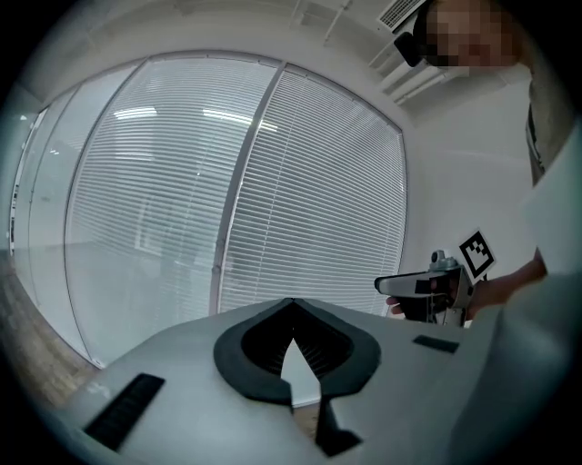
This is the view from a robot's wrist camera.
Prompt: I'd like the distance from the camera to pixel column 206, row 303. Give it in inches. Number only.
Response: 20.2

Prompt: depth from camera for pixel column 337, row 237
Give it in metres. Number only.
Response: 0.707

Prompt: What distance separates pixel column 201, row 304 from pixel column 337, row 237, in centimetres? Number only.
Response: 74.2

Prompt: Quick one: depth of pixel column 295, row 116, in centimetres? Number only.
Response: 62.5

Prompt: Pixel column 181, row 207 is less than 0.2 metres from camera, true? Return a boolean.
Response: false

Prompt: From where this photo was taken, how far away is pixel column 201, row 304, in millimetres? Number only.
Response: 509

